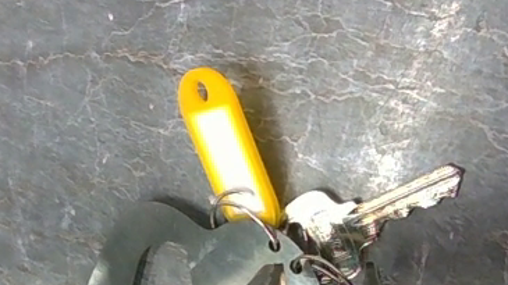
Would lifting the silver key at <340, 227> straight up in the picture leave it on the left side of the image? No
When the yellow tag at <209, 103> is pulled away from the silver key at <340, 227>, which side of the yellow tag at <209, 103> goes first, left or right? Left
